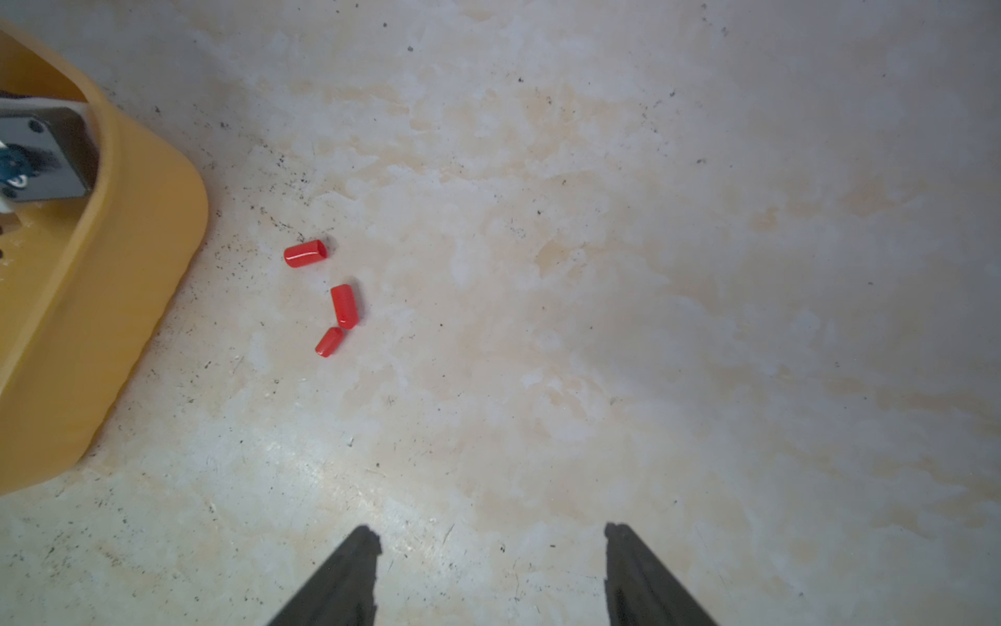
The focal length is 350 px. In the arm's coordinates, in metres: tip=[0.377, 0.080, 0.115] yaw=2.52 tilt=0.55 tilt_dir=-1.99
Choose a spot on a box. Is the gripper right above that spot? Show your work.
Box: at (81, 324)
Going straight down, the gripper lands at: (518, 437)
Error right in the picture ≈ -0.213 m
Error up in the picture ≈ 0.057 m
Picture right, in the arm's axes = (cos(yaw), sin(yaw)) = (cos(2.52), sin(2.52)) = (-0.813, 0.582)
Picture up, in the arm's axes = (-sin(yaw), cos(yaw)) = (-0.582, -0.813)
Move = error right × picture right + error up × picture up = -0.213 × (-0.813, 0.582) + 0.057 × (-0.582, -0.813) = (0.140, -0.170) m
Target = tip + move = (0.377, 0.080) + (0.140, -0.170) = (0.517, -0.090) m
Length of the move = √(0.140² + (-0.170)²) = 0.220 m
Lined up (within 0.02 m)? 0.220 ≥ 0.02, so no
